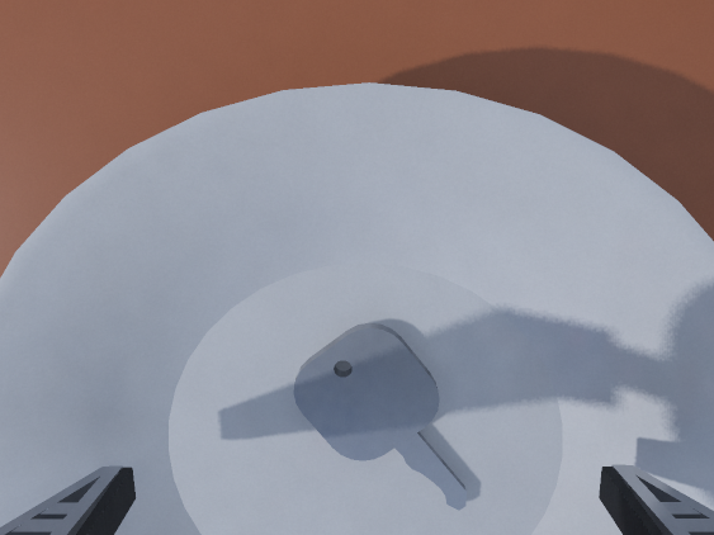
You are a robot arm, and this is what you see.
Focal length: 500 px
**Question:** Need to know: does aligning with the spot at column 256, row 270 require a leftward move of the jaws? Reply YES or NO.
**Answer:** YES

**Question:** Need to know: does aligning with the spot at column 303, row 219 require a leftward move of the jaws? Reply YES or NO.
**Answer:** YES

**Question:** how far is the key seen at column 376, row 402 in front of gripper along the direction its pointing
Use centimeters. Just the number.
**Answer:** 1.0

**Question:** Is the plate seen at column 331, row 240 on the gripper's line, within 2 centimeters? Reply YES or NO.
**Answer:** NO

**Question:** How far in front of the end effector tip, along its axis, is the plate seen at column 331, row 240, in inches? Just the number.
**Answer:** 0.4

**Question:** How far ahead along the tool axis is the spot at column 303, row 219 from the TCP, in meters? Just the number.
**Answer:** 0.007

